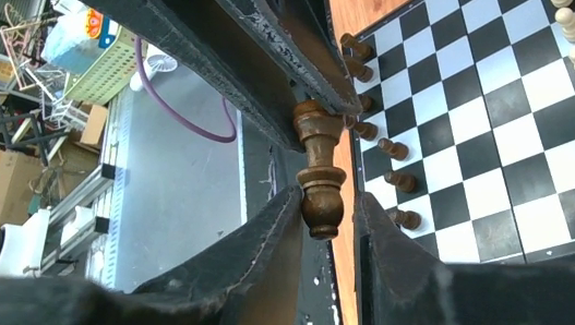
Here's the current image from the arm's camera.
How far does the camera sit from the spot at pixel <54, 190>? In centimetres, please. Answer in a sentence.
The distance from the camera to the spot at pixel <54, 190> is 315.9 cm.
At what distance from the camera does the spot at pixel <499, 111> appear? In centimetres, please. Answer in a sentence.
The distance between the lens and the spot at pixel <499, 111> is 33.9 cm.
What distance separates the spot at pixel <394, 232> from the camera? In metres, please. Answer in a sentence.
Relative to the camera, the spot at pixel <394, 232> sits at a depth of 0.100 m.
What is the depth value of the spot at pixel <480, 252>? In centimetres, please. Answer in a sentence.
The spot at pixel <480, 252> has a depth from the camera of 32.3 cm.
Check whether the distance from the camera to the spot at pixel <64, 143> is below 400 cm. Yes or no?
Yes
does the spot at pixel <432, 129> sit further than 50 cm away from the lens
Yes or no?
No
